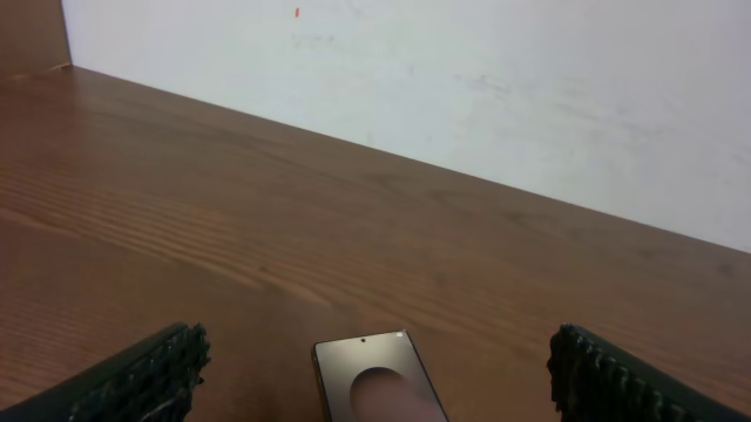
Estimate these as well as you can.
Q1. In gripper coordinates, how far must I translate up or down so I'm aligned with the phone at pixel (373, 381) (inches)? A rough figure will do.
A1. Down 6 in.

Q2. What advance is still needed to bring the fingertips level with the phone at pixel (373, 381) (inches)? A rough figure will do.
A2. 4 in.

